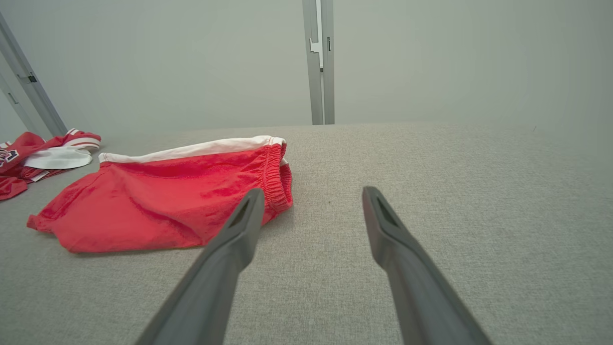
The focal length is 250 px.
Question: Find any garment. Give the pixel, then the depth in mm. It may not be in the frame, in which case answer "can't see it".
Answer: (169, 201), 264 millimeters

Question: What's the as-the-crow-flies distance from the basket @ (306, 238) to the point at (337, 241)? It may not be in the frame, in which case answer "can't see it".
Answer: can't see it

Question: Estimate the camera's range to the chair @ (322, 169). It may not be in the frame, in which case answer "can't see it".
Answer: can't see it

